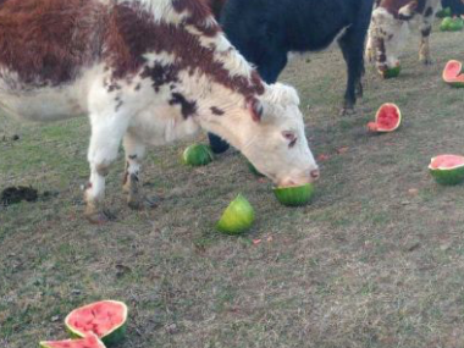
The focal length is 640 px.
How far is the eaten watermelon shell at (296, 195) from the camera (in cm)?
641.4
